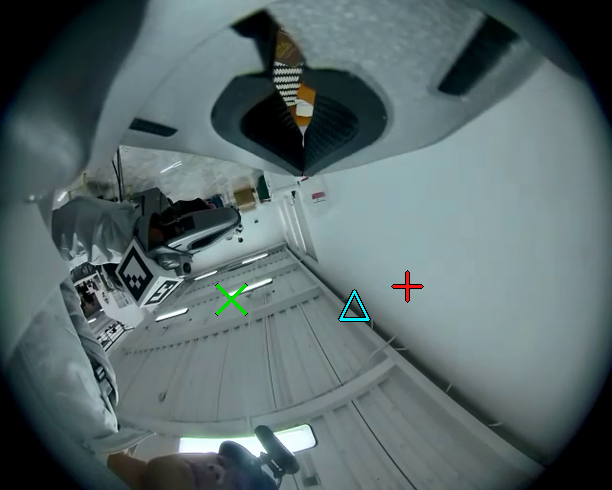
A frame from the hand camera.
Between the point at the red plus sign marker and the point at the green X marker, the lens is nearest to the point at the red plus sign marker.
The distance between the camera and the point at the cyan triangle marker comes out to 2.07 m.
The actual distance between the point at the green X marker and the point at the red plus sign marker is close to 4.19 m.
